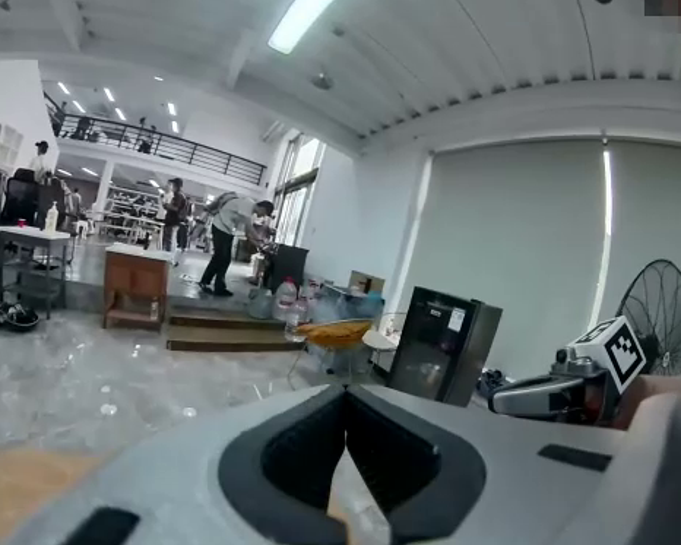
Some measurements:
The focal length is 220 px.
estimated depth of the point at [417, 212] - 2.34 m
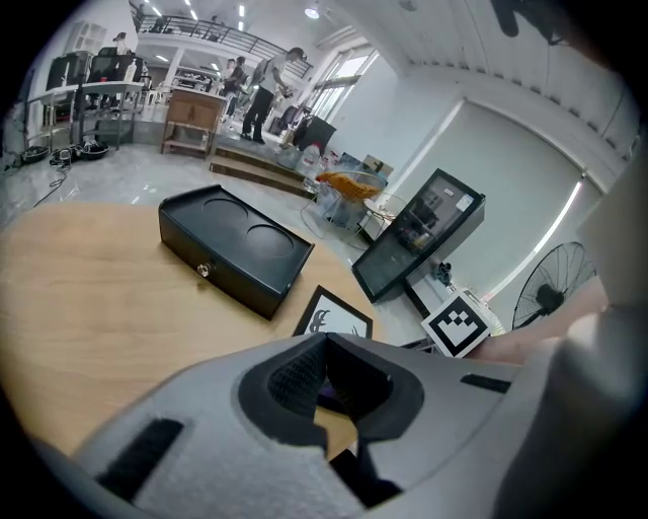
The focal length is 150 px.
estimated depth of the point at [425, 170] - 1.64 m
